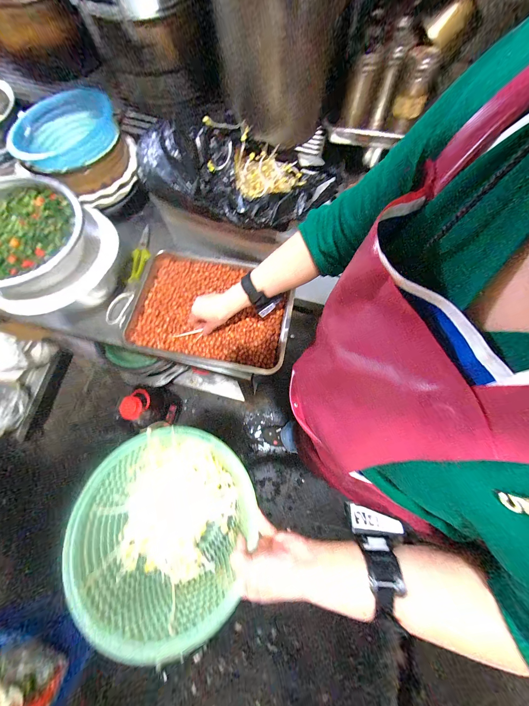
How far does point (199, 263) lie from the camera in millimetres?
646

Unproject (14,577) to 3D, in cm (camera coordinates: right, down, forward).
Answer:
(-111.5, 100.2, 106.9)

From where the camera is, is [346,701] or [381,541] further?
[346,701]

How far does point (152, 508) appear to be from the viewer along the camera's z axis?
0.382 m

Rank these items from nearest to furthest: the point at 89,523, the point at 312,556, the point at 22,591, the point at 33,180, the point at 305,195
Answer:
the point at 312,556, the point at 89,523, the point at 305,195, the point at 33,180, the point at 22,591

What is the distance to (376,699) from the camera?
1045 mm

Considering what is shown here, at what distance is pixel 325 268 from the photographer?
409 mm

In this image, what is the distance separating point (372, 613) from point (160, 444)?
0.331 m

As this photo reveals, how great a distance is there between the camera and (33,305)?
0.522m

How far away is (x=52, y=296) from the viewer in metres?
0.528

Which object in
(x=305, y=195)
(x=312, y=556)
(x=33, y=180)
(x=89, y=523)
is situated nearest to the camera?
(x=312, y=556)

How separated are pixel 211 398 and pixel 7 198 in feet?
3.440

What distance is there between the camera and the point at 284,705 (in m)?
1.046

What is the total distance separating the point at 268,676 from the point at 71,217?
1.930 m

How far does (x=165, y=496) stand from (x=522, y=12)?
4.516 feet

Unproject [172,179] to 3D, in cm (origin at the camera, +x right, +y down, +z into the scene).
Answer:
(-16.9, -32.1, 44.3)

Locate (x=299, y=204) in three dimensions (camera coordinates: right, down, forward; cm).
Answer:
(7.0, -29.5, 47.8)

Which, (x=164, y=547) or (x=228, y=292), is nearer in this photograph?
(x=164, y=547)

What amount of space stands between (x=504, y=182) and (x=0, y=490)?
192.8 centimetres

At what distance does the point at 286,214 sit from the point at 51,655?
1.817 metres

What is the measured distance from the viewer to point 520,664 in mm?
212

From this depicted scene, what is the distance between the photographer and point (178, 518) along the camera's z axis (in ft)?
1.236

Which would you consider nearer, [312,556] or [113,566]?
[312,556]
